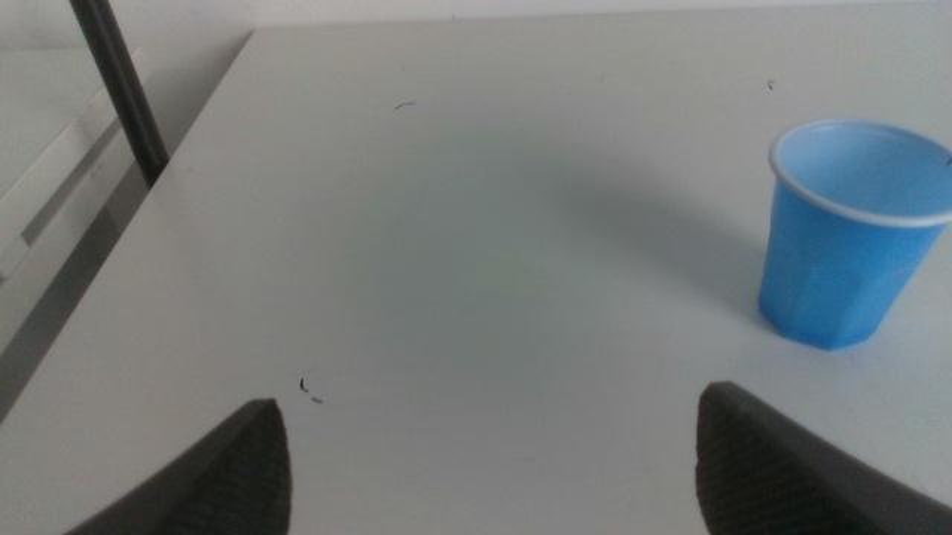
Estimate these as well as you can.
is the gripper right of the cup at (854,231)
No.
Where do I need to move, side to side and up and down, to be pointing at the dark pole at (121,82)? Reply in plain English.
I'd say 8.2 inches left and 1.0 inches up.
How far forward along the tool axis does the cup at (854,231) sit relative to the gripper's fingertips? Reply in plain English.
Close to 5.0 inches.
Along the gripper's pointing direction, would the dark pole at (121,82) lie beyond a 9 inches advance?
Yes.
